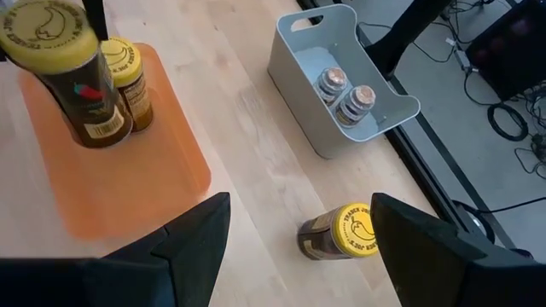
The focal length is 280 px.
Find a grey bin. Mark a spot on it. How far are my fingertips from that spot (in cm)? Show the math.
Where the fingertips would meet: at (302, 202), depth ~ 10.9 cm
Grey bin: at (319, 47), depth ~ 45.8 cm
Forward = object depth - fingertip depth = 45.8 - 10.9 = 34.9 cm
Right of the fingertips ~ 6.3 cm
Down from the fingertips ~ -19.7 cm
Total distance = sqrt(forward**2 + right**2 + down**2) = sqrt(34.9**2 + 6.3**2 + (-19.7)**2) = 40.6 cm
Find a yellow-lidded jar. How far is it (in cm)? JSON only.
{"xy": [124, 60], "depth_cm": 24.1}
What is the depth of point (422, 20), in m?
1.353
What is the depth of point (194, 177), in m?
0.331
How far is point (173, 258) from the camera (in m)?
0.060
